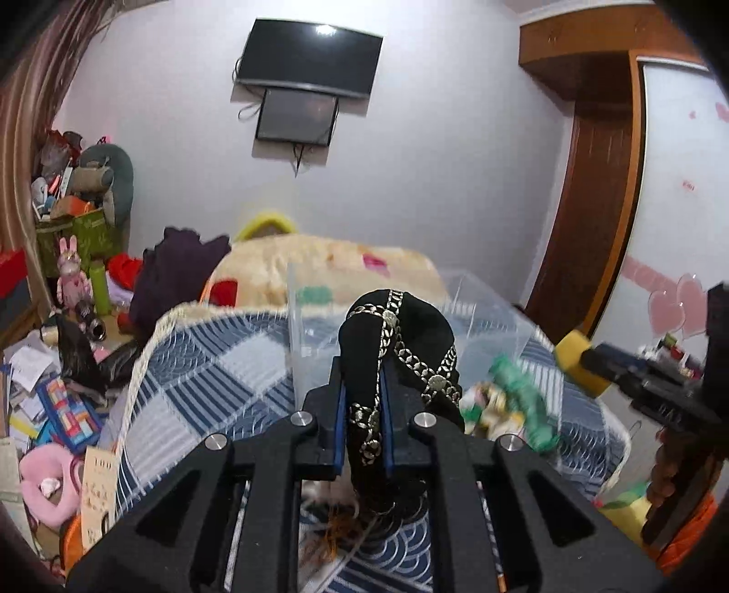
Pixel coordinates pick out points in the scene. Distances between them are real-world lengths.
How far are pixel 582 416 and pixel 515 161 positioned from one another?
1986 mm

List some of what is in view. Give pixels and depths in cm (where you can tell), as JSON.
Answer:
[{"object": "clear bin", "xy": [482, 314]}, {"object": "limp black pouch", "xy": [401, 346], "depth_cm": 12.3}]

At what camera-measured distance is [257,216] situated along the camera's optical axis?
142.6 centimetres

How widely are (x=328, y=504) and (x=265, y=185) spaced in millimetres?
1505

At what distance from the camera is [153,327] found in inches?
20.35

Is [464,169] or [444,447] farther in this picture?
[464,169]

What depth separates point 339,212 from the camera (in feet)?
5.07

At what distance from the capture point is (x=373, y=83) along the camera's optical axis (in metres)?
1.19

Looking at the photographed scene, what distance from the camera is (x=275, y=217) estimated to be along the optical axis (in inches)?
56.53

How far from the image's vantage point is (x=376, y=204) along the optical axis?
5.172 ft

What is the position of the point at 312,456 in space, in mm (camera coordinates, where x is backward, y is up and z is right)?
(-66, -44, -14)

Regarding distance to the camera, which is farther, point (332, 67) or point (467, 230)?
point (467, 230)

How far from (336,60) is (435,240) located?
1.27 meters

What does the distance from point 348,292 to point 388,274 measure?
0.06 meters

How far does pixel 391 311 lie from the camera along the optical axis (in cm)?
12.6

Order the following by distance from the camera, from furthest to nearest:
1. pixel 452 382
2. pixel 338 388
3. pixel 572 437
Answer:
pixel 572 437 → pixel 452 382 → pixel 338 388

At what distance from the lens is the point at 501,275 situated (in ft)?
6.81

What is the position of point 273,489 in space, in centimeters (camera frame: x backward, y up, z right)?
(-4.9, -4.3, -2.0)
